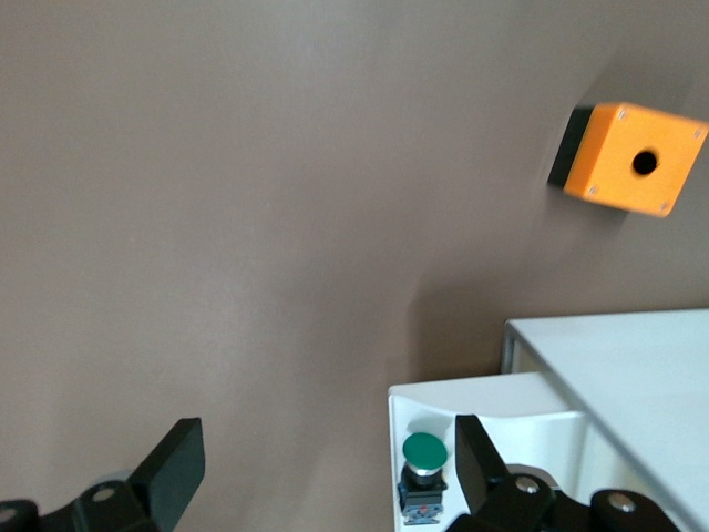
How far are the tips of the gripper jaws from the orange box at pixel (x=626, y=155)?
12.1 inches

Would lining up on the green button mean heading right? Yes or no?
yes

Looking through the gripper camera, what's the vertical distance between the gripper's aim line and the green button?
down by 4.7 inches

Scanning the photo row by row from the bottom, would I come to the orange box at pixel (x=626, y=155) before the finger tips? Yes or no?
no

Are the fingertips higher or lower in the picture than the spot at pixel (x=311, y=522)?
higher

